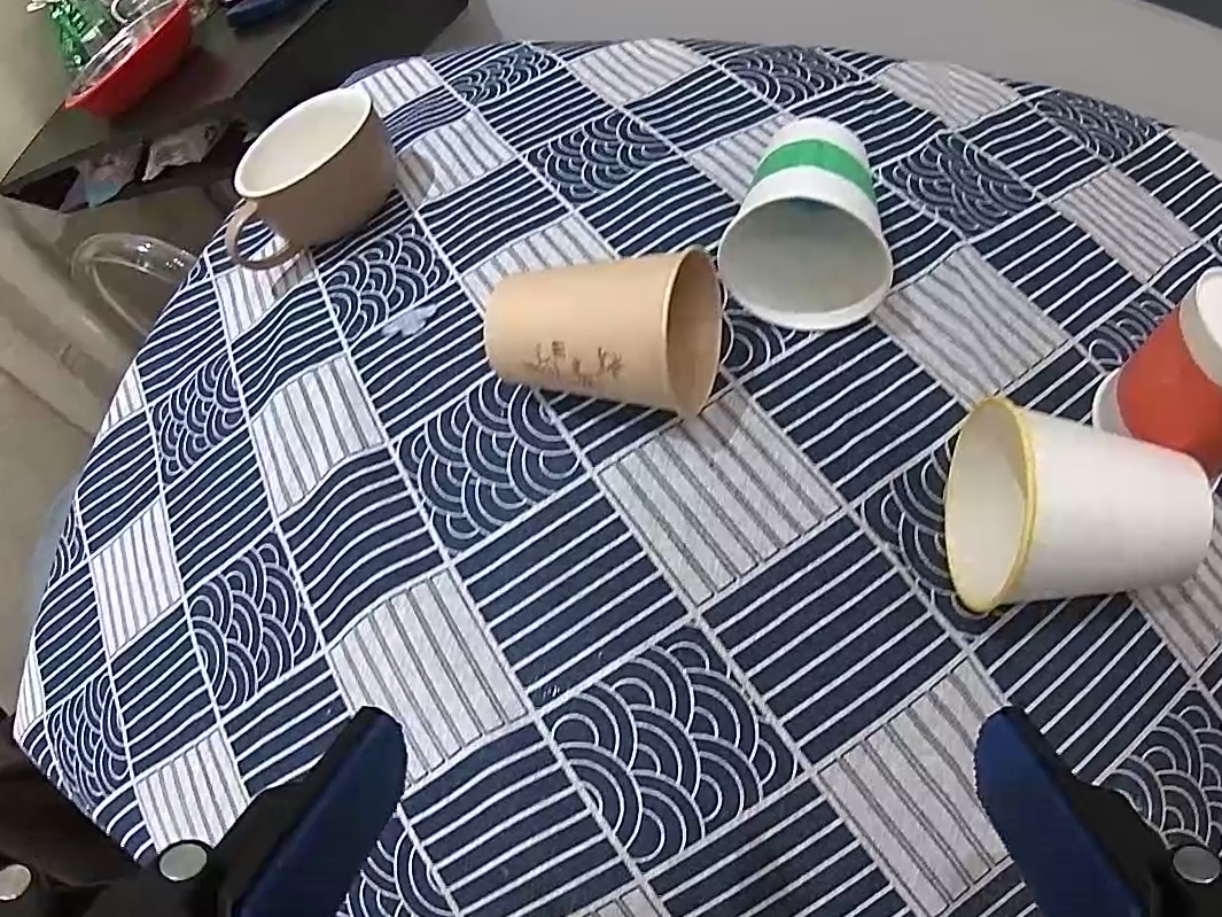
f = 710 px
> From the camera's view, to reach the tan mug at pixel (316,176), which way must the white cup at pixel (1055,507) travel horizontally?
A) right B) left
B)
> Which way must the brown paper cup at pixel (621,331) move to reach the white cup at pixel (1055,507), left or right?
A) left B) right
B)
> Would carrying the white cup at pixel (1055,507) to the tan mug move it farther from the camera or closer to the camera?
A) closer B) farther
B)
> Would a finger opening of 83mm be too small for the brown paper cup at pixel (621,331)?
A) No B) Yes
A)
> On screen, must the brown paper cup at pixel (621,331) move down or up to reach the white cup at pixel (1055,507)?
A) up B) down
B)
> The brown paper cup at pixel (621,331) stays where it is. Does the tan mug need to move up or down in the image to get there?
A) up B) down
B)
